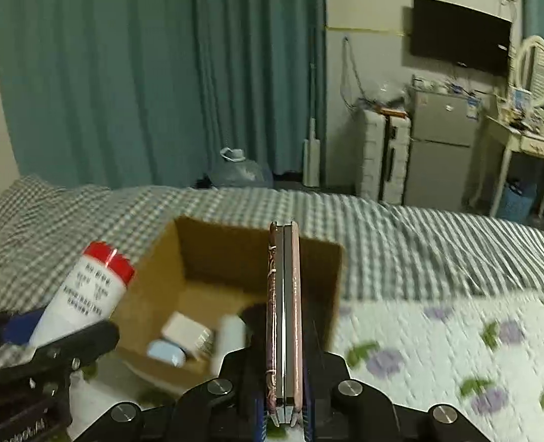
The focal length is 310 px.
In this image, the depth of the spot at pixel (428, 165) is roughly one hundred seventy-one centimetres.
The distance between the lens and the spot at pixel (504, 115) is one hundred fifty centimetres.
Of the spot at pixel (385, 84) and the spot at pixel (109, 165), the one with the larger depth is the spot at pixel (385, 84).
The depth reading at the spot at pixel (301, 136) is two hundred twenty-seven centimetres.
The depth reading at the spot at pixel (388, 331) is thirty-seven centimetres.
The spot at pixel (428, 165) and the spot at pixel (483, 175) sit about fifty-eight centimetres from each other.
